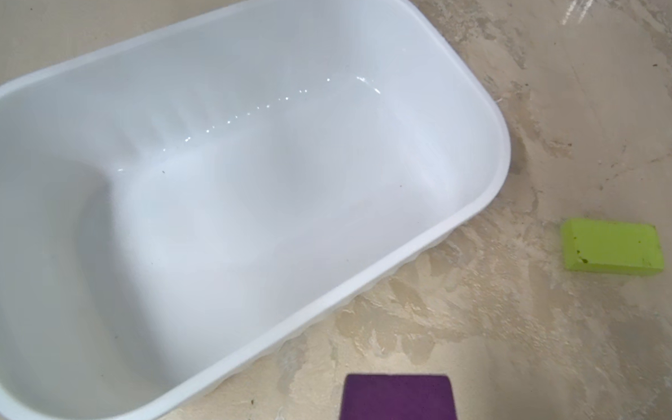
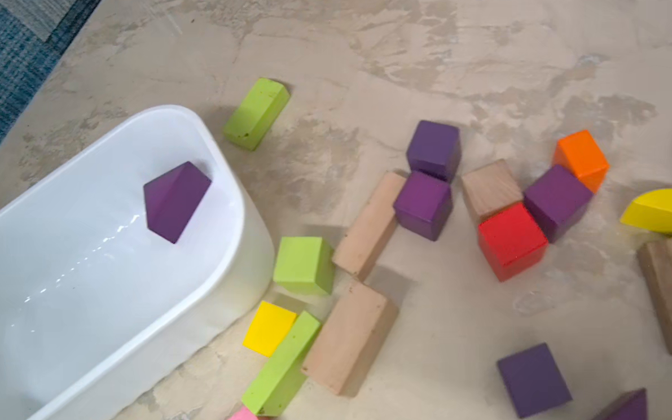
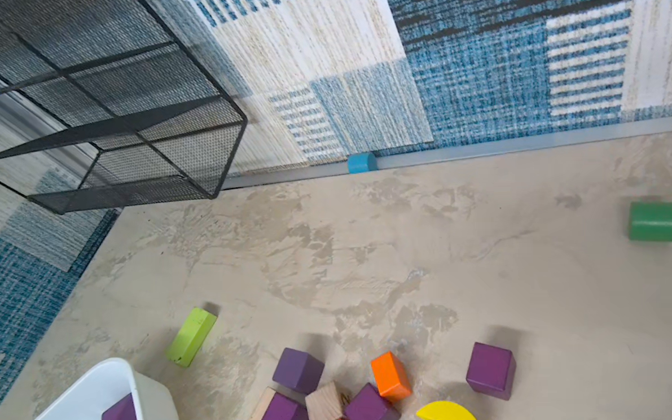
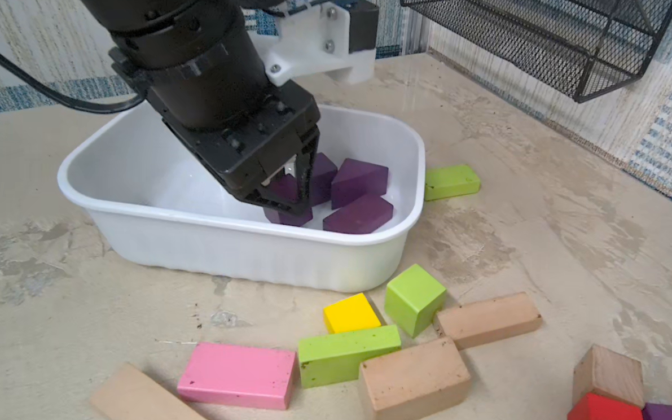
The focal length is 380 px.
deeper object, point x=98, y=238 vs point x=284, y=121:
Point x=98, y=238
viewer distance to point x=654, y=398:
215 millimetres
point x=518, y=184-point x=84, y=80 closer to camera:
Point x=518, y=184
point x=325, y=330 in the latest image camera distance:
264 millimetres
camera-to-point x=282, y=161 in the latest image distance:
231 millimetres
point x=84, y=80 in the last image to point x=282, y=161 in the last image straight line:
467 millimetres
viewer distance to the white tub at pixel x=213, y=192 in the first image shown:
255 millimetres
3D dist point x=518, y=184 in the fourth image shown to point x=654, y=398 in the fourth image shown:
230 millimetres
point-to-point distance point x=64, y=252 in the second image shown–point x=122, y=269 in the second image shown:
49 millimetres
